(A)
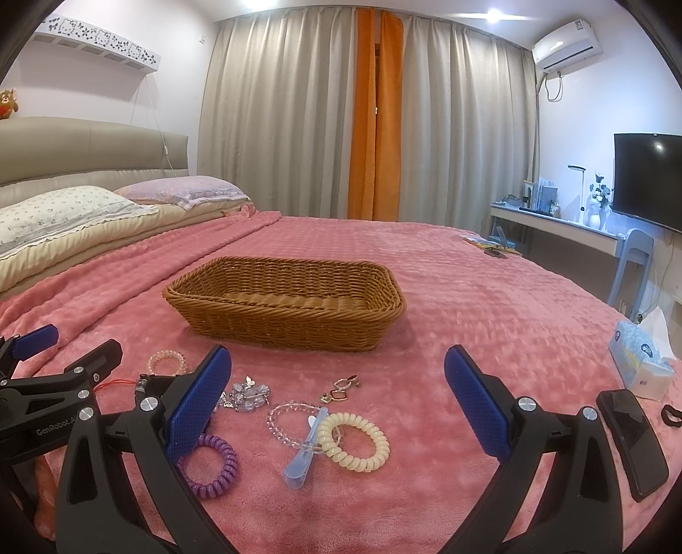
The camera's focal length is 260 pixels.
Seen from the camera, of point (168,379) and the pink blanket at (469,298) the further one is the pink blanket at (469,298).
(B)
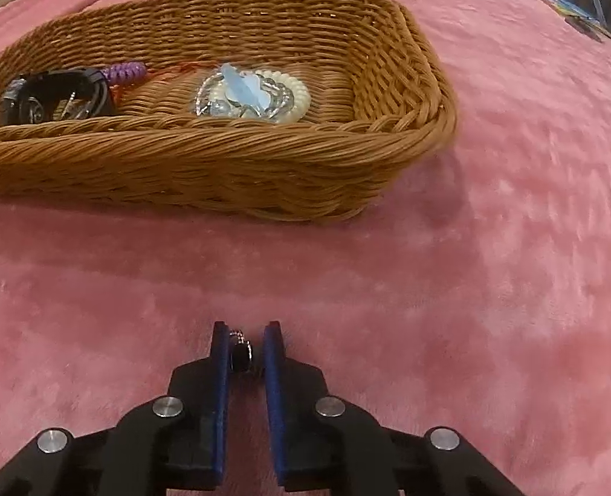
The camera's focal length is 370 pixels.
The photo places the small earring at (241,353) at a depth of 0.115 m.
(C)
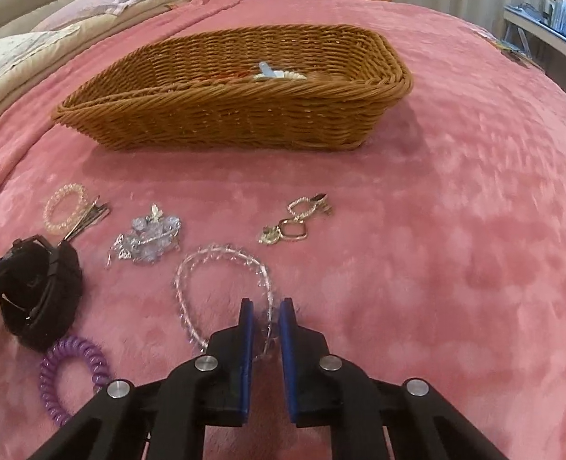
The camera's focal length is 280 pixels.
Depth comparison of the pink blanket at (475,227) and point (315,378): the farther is the pink blanket at (475,227).
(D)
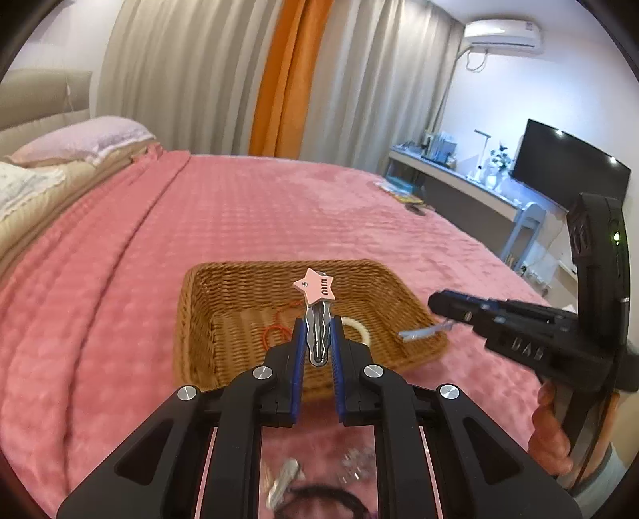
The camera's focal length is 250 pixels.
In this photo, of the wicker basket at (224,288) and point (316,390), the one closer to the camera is point (316,390).
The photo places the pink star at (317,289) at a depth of 0.133 m.
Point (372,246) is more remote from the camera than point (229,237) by 0.086 m.
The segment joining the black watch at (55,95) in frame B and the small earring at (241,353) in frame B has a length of 0.171 m.
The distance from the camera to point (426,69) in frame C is 0.301 m.
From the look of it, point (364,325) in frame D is 0.323 m from the camera.
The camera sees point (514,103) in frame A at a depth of 1.650 m.
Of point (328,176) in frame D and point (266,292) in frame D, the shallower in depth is point (266,292) in frame D.
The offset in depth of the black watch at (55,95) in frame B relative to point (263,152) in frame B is 0.060 m.
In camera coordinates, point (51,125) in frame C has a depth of 0.293 m.
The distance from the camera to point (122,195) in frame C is 0.181 m.
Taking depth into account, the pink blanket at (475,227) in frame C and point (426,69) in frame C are 0.275 m apart.
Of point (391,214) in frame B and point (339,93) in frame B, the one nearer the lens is point (391,214) in frame B.
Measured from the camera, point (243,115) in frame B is 0.158 m away.
